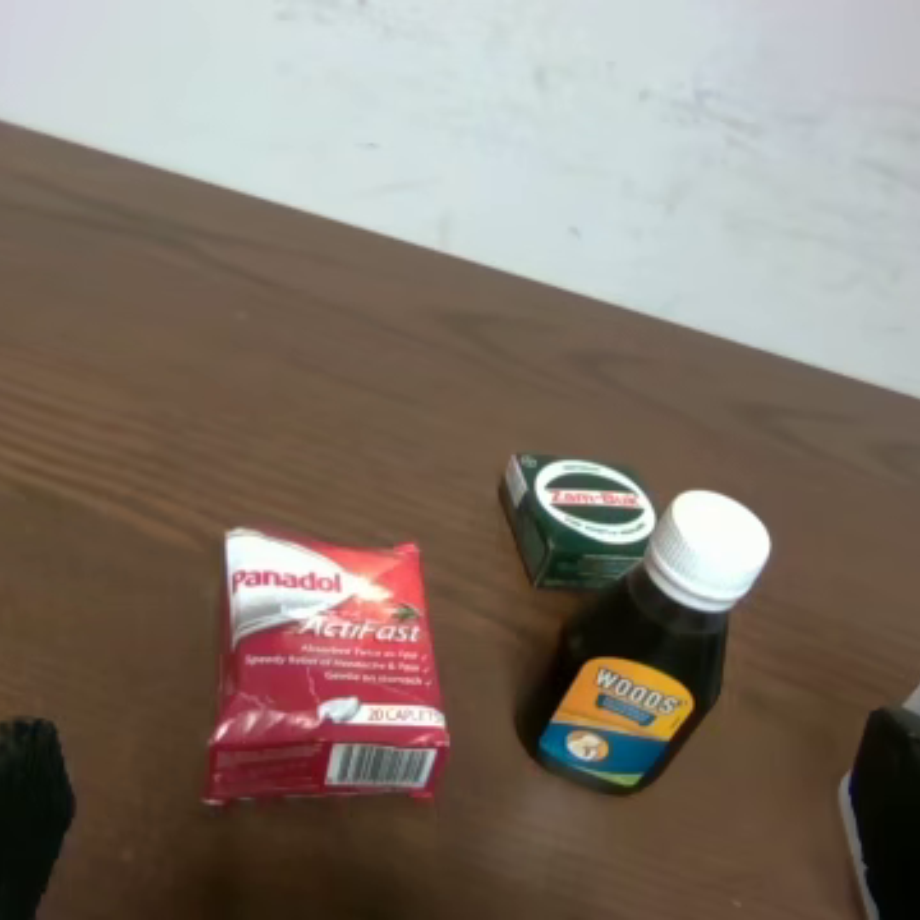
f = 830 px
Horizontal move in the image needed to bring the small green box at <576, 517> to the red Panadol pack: left.
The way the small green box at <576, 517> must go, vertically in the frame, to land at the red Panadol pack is down.
